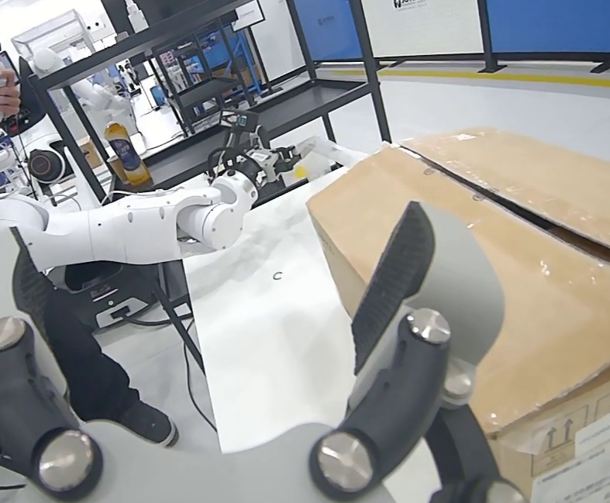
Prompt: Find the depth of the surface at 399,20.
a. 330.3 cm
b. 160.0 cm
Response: a

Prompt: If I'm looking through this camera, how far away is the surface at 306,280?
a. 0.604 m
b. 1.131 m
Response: a

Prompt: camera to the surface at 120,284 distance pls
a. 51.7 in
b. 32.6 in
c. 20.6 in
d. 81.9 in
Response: a

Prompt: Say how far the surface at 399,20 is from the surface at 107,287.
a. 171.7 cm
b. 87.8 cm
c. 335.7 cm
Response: c

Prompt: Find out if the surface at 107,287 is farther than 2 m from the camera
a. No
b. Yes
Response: a

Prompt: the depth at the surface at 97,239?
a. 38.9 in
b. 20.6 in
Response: b

